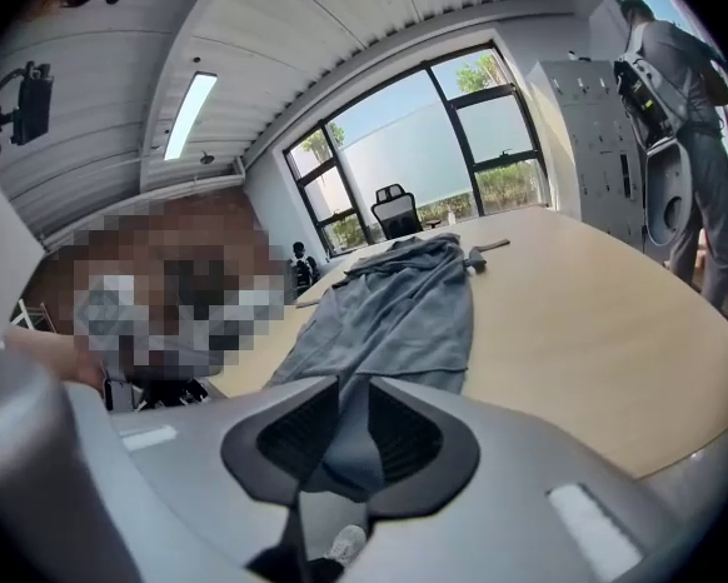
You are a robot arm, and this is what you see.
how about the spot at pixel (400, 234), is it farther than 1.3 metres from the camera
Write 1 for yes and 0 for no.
1
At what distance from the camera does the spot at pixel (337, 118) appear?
2.15 metres
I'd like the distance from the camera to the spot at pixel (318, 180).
2.80 metres
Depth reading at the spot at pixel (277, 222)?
3.18 metres
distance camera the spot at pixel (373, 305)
0.39 metres
